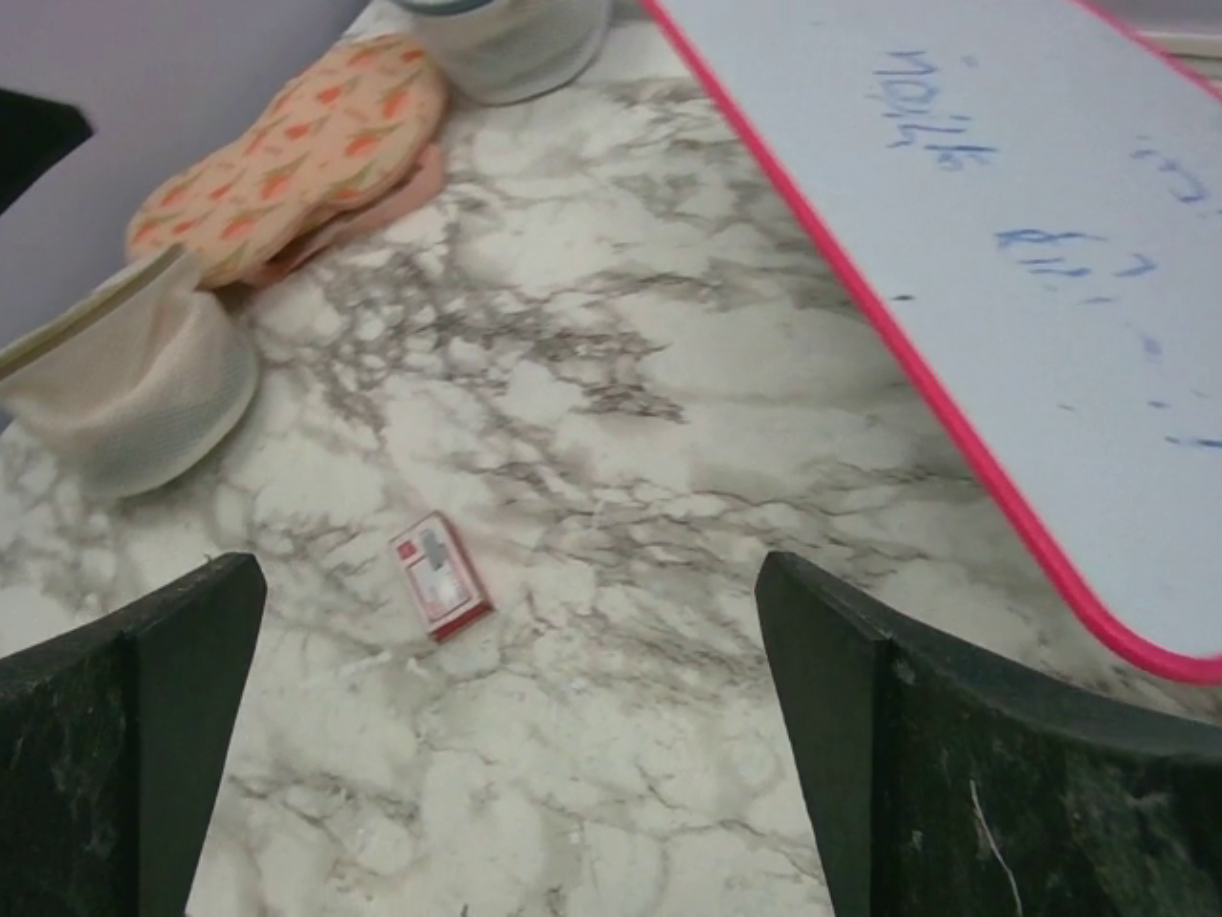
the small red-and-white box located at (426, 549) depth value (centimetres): 48.2
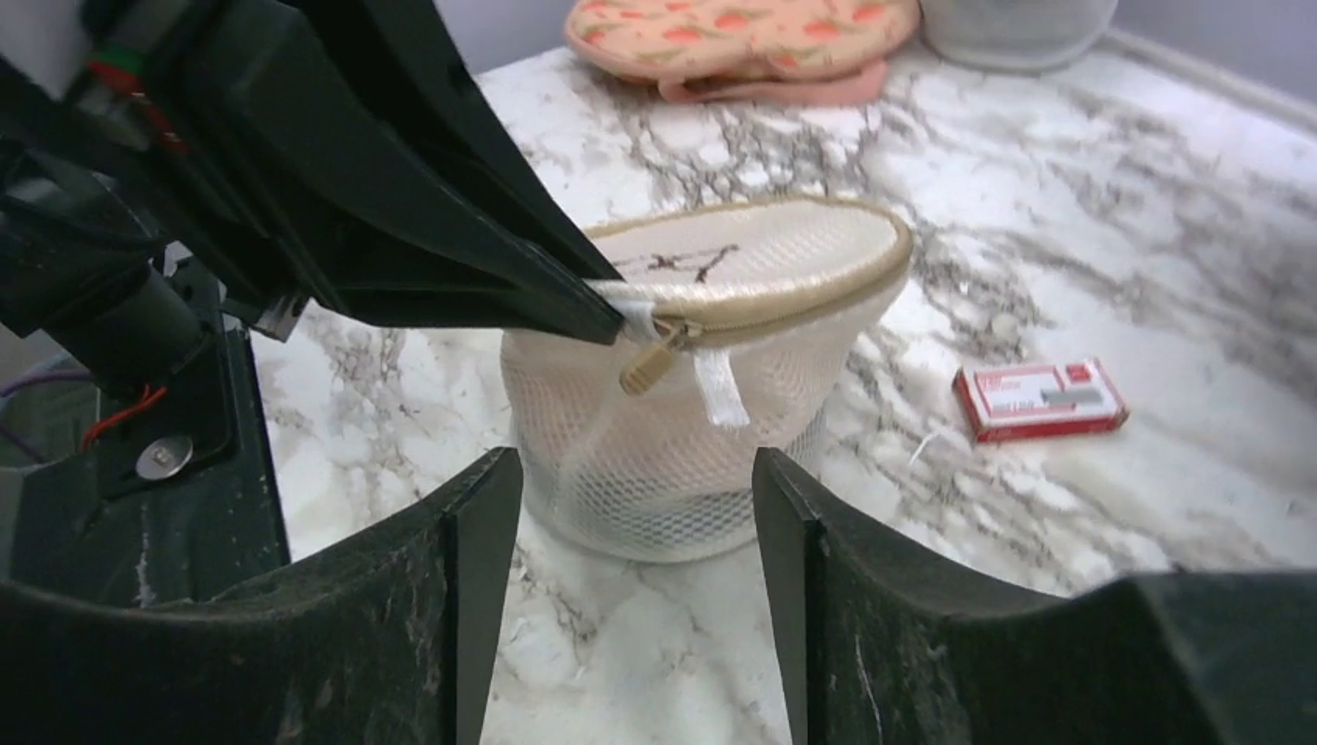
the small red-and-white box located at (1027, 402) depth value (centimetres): 33.0
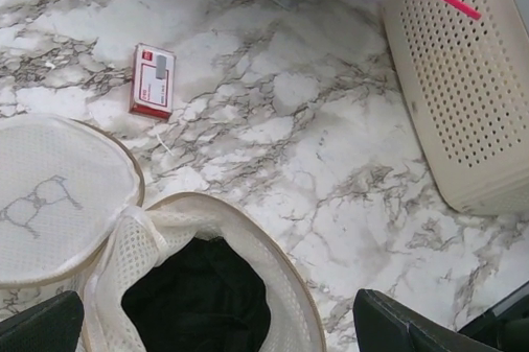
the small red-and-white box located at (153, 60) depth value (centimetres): 43.2
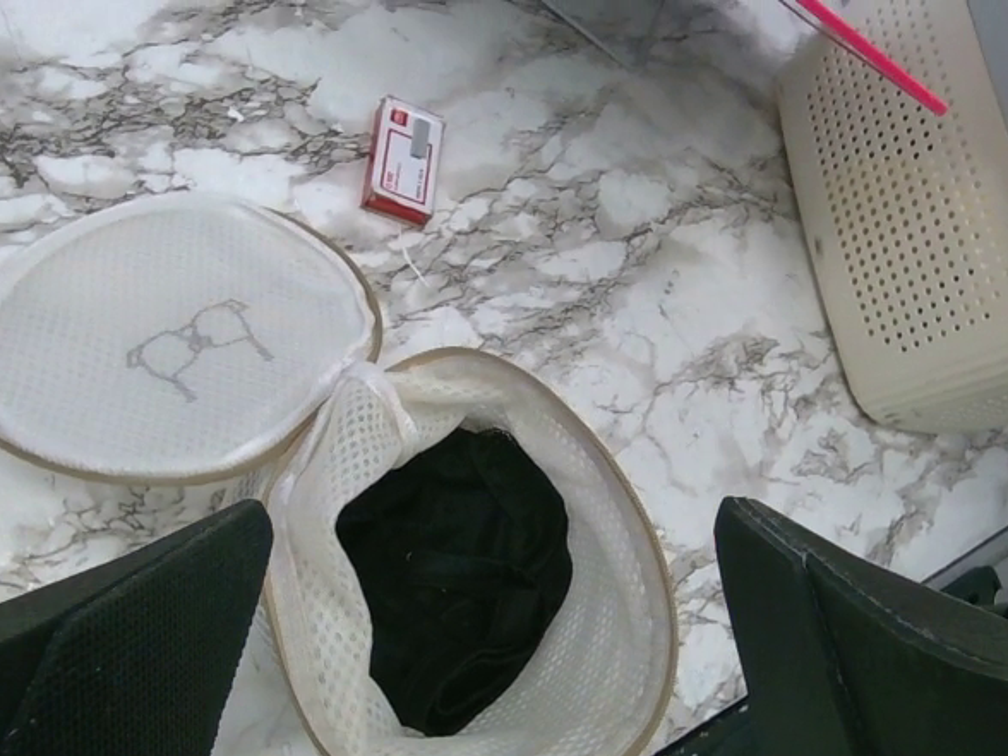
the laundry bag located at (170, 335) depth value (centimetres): 32.4
